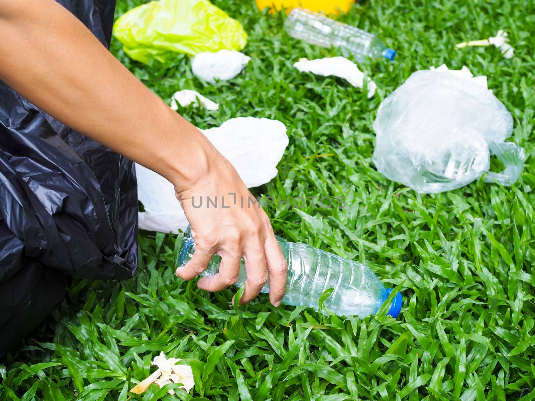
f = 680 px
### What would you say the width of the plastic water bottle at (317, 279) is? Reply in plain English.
Approximately 57 millimetres.

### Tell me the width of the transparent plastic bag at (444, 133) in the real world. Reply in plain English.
Just about 170 millimetres.

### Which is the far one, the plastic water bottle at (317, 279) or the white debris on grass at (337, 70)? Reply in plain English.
The white debris on grass is deeper.

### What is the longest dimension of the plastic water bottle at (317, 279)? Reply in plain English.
Best guess, 225 millimetres.

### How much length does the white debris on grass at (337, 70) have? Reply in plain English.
Roughly 107 millimetres.

